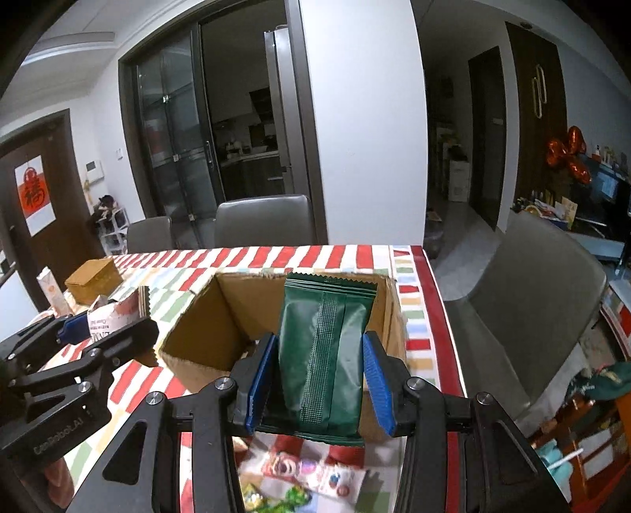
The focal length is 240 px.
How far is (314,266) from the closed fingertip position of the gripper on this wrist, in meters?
0.459

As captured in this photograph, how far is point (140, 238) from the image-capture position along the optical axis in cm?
85.4

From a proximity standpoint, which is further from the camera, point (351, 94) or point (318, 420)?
point (351, 94)

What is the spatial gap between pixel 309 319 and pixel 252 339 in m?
0.282

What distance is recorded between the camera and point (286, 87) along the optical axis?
1144 millimetres

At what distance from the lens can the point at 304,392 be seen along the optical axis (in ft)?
0.337

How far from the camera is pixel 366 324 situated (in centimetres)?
12.1

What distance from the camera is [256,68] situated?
2486 mm

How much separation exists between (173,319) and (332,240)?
1160 millimetres

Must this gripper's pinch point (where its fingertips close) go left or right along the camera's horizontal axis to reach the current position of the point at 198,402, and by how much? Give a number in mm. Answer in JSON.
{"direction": "left", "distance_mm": 40}

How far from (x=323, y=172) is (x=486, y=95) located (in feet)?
8.367

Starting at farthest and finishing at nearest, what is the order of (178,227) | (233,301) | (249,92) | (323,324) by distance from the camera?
(249,92) → (178,227) → (233,301) → (323,324)

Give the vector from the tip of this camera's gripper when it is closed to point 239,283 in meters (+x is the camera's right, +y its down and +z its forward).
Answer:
(-0.105, -0.021, 0.178)

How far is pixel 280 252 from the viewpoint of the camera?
0.658 meters

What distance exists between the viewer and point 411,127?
103.1 centimetres

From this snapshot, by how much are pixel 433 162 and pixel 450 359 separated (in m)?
3.745

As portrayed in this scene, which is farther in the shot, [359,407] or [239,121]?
[239,121]

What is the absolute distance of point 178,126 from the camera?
51.50 inches

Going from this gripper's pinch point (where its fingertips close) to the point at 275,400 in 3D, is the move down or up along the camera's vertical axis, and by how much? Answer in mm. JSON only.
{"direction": "down", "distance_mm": 23}

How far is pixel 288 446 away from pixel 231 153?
398.9 centimetres

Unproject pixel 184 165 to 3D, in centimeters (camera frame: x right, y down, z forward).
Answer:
(-100.1, -79.2, 148.6)

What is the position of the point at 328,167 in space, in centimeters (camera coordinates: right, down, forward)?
(5.2, -57.3, 125.0)

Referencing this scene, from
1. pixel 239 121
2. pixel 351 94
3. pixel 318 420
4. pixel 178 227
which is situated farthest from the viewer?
pixel 239 121

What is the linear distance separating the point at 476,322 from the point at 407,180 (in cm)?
86.2

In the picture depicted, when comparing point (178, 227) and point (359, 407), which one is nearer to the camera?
point (359, 407)

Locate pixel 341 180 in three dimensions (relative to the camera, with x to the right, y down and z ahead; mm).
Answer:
(123, -504, 1280)

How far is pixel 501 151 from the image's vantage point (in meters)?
1.819
